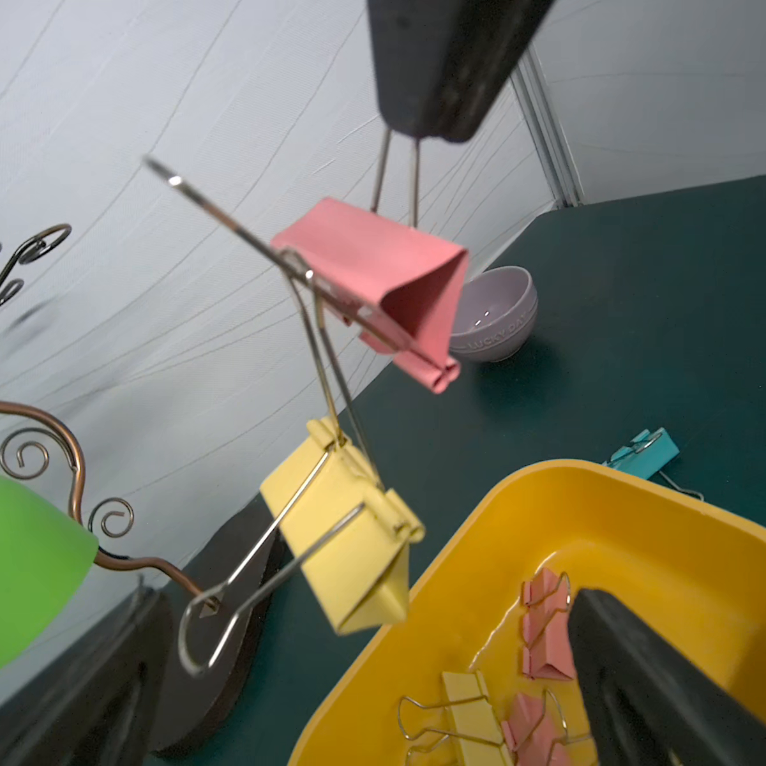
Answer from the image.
TCP to the yellow binder clip located at (346, 537), side/vertical/depth components (millimeters)? Number only. Count right and up and forward as positive. -> [-5, 13, 9]
